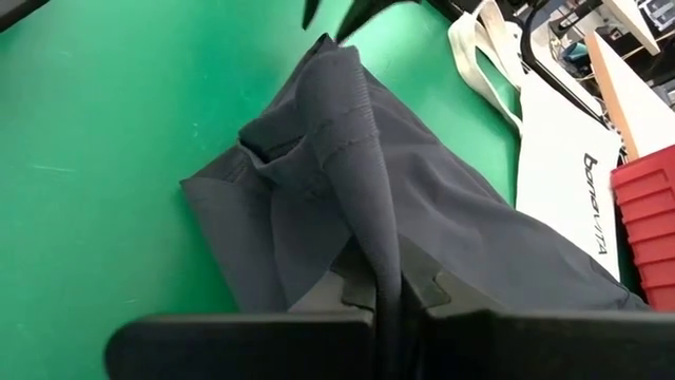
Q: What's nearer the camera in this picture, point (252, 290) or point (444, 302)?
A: point (444, 302)
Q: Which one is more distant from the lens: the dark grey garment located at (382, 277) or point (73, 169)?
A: point (73, 169)
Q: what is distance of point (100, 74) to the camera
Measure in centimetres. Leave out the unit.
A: 20.7
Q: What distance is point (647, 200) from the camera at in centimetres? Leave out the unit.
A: 47.8
